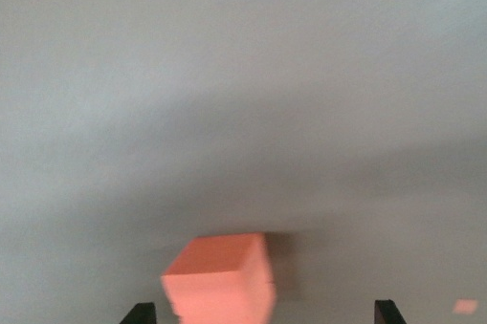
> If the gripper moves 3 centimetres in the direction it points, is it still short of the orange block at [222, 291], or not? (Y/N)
Y
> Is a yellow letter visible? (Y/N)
N
